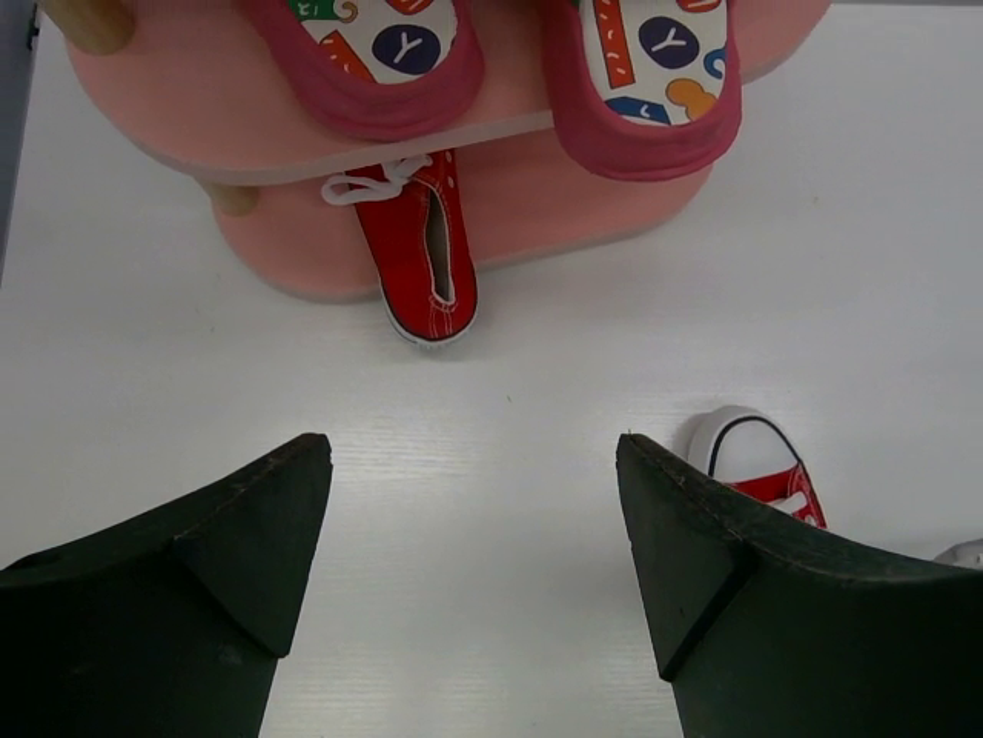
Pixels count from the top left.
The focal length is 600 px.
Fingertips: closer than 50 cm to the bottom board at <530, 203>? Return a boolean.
True
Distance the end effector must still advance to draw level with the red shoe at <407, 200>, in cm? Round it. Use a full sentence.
Looking down the gripper's axis, the fingertips are behind the red shoe at <407, 200> by 26 cm.
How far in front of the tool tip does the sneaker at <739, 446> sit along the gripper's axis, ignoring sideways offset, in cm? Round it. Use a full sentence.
Ignoring sideways offset, the sneaker at <739, 446> is ahead of the fingertips along the gripper's pointing direction by 14 cm.
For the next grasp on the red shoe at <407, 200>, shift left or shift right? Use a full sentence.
Aligning the TCP with the red shoe at <407, 200> requires a shift to the left.
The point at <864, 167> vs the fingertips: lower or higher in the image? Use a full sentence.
The point at <864, 167> is higher in the image.
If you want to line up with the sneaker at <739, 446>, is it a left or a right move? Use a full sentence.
The sneaker at <739, 446> is positioned to the gripper's right.
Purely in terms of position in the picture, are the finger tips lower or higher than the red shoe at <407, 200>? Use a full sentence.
The finger tips are lower in the picture.
